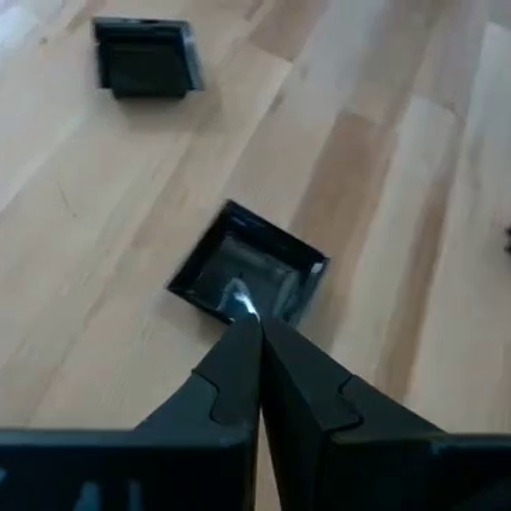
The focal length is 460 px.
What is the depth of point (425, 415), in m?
0.23
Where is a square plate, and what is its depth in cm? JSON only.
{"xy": [249, 267], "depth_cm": 23.7}
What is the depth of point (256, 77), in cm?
31.3
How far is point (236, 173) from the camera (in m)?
0.27
